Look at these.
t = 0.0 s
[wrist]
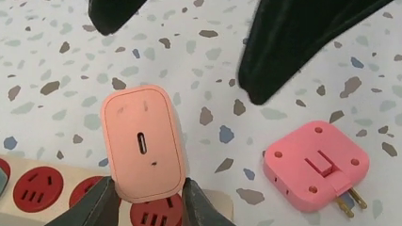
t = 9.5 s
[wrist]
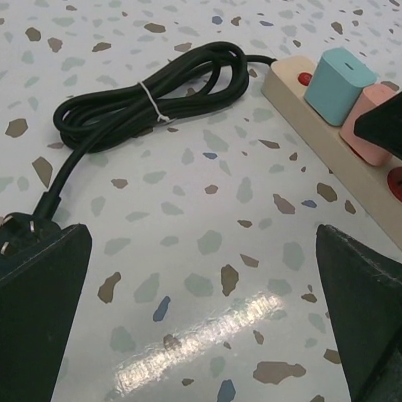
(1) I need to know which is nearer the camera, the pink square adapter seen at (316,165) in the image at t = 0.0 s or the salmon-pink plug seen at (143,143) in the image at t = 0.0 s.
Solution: the salmon-pink plug
